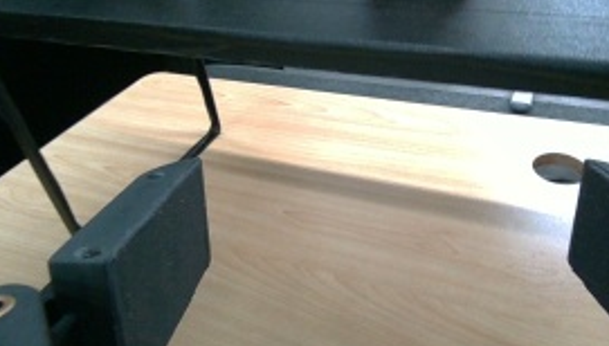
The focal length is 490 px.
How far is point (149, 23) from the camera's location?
23.5cm

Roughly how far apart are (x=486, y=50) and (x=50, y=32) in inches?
8.62

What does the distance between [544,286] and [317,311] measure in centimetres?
16.3

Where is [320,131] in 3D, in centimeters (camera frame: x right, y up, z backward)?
(1.8, 4.5, -52.9)

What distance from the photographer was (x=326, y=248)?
1.307 ft

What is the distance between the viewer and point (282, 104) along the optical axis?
22.94 inches

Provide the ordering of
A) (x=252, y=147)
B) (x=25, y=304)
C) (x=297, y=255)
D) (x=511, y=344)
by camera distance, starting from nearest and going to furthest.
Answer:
(x=25, y=304) → (x=511, y=344) → (x=297, y=255) → (x=252, y=147)

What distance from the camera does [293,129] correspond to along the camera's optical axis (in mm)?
537

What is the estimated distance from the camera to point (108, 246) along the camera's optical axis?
2.74 inches

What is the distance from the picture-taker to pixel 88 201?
47.1cm

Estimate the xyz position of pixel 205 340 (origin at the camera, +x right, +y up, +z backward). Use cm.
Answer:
(-6.7, -11.5, -34.5)

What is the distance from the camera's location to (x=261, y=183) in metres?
0.472

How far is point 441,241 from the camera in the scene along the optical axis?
1.267 feet

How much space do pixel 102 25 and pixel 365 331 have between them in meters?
0.243

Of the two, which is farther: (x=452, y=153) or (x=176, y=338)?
(x=452, y=153)

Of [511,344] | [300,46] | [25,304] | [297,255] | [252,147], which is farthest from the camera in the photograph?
[252,147]

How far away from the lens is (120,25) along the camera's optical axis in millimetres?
241

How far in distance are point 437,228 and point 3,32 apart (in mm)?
324

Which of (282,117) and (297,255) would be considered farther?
(282,117)

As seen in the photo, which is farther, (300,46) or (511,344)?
(511,344)

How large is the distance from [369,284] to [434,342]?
0.216 ft

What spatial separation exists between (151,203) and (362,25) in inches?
5.87

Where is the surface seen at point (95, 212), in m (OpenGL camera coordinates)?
(-0.187, -0.035, -0.458)
